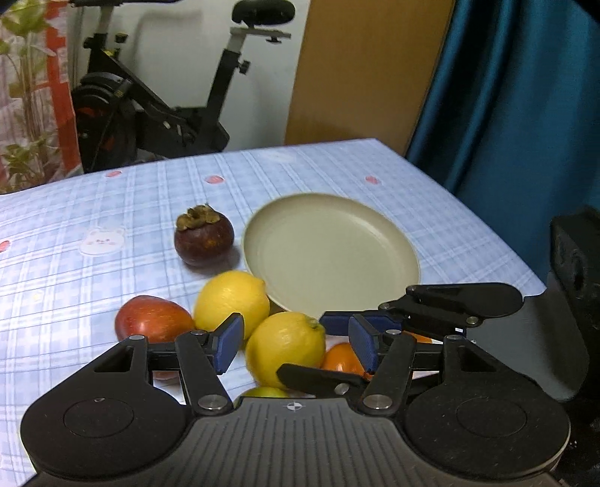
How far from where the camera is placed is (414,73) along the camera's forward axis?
20.00 inches

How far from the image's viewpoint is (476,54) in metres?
0.419

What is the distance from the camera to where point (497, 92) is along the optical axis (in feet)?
1.302

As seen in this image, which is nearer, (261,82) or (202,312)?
(202,312)

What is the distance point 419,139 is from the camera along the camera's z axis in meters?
0.620

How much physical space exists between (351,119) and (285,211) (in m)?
0.411

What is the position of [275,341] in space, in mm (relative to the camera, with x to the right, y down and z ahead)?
(-13, 55, 173)

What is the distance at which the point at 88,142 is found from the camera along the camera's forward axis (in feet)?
2.953

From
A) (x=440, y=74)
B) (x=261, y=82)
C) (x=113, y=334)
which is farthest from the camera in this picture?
(x=261, y=82)

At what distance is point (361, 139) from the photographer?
0.618 metres

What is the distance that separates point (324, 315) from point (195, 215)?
0.489 feet

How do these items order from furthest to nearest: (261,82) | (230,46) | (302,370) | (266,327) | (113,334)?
(261,82) > (230,46) > (113,334) > (266,327) > (302,370)

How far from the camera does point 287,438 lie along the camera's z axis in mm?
49

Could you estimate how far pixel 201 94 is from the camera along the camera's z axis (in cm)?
108.1

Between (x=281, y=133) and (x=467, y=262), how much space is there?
3.714ft

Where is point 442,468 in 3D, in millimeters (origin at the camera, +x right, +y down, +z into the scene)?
(28, 40, 36)

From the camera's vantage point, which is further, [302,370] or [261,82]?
[261,82]

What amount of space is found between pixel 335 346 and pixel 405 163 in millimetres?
483

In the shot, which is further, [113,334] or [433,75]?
[433,75]

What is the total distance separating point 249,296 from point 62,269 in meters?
0.228

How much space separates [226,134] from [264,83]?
1.041 feet

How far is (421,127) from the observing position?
59.9 cm

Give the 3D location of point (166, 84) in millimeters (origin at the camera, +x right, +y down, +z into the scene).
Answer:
(-596, -789, 1024)
